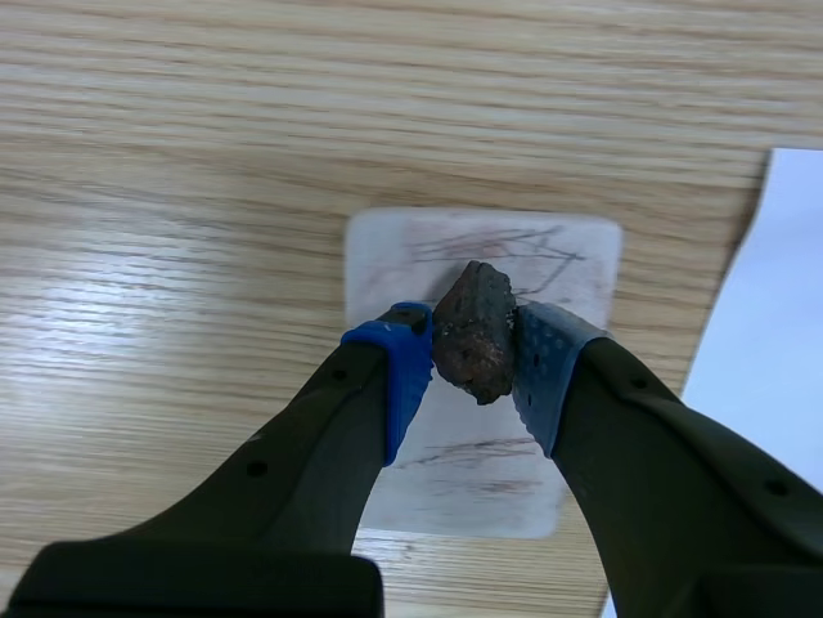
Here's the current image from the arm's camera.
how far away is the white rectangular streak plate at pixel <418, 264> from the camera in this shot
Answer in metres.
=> It's 0.116 m away.
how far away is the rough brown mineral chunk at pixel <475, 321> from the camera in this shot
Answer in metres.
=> It's 0.124 m away.
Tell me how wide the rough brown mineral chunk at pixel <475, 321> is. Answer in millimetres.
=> Probably around 20 mm.
